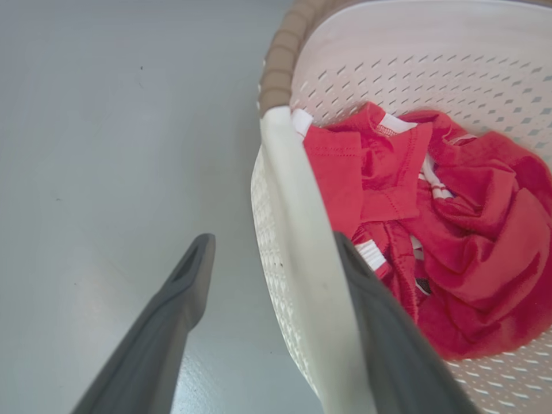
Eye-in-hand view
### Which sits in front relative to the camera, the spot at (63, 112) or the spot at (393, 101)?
spot at (63, 112)

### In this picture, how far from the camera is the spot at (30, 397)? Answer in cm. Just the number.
14.9

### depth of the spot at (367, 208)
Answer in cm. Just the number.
18.6

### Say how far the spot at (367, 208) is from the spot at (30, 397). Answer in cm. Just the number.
23.3

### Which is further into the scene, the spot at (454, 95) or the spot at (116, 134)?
spot at (454, 95)

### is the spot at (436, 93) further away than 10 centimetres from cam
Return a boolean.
True

